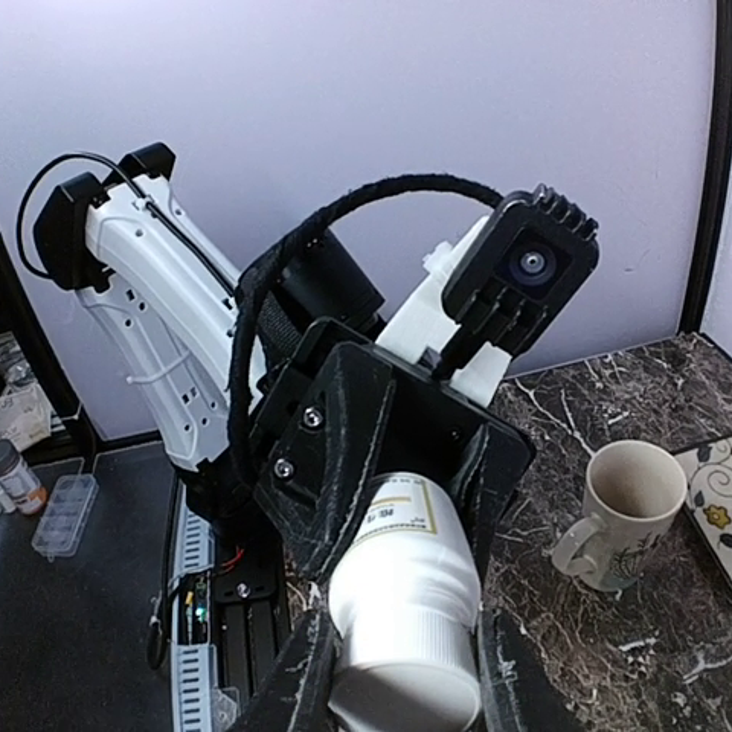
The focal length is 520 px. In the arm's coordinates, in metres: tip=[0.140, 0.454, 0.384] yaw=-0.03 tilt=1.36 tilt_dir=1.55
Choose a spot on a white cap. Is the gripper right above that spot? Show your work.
White cap: pixel (406, 677)
Going straight down, the gripper lands at: (405, 632)
Error right in the picture ≈ 0.001 m
Error up in the picture ≈ -0.014 m
Picture right, in the arm's axes = (cos(yaw), sin(yaw)) = (cos(-0.03), sin(-0.03)) = (1.000, -0.030)
Picture up, in the arm's axes = (-sin(yaw), cos(yaw)) = (0.030, 1.000)
Move = error right × picture right + error up × picture up = 0.001 × (1.000, -0.030) + (-0.014) × (0.030, 1.000) = (0.001, -0.014) m
Goal = tip + move = (0.140, 0.454) + (0.001, -0.014) = (0.141, 0.440) m
Distance to move = √(0.001² + (-0.014)²) = 0.014 m
Lined up (within 0.02 m)? 0.014 < 0.02, so yes
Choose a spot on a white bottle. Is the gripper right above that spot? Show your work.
White bottle: pixel (406, 590)
Going straight down, the gripper lands at: (405, 632)
Error right in the picture ≈ 0.001 m
Error up in the picture ≈ 0.005 m
Picture right, in the arm's axes = (cos(yaw), sin(yaw)) = (cos(-0.03), sin(-0.03)) = (1.000, -0.030)
Picture up, in the arm's axes = (-sin(yaw), cos(yaw)) = (0.030, 1.000)
Move = error right × picture right + error up × picture up = 0.001 × (1.000, -0.030) + 0.005 × (0.030, 1.000) = (0.001, 0.005) m
Goal = tip + move = (0.140, 0.454) + (0.001, 0.005) = (0.141, 0.459) m
Distance to move = √(0.001² + 0.005²) = 0.005 m
Lined up (within 0.02 m)? 0.005 < 0.02, so yes
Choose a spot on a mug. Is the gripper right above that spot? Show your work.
Mug: pixel (636, 487)
Going straight down, the gripper lands at: (405, 632)
Error right in the picture ≈ 0.197 m
Error up in the picture ≈ 0.246 m
Picture right, in the arm's axes = (cos(yaw), sin(yaw)) = (cos(-0.03), sin(-0.03)) = (1.000, -0.030)
Picture up, in the arm's axes = (-sin(yaw), cos(yaw)) = (0.030, 1.000)
Move = error right × picture right + error up × picture up = 0.197 × (1.000, -0.030) + 0.246 × (0.030, 1.000) = (0.204, 0.240) m
Goal = tip + move = (0.140, 0.454) + (0.204, 0.240) = (0.344, 0.694) m
Distance to move = √(0.204² + 0.240²) = 0.315 m
Lined up (within 0.02 m)? 0.315 ≥ 0.02, so no
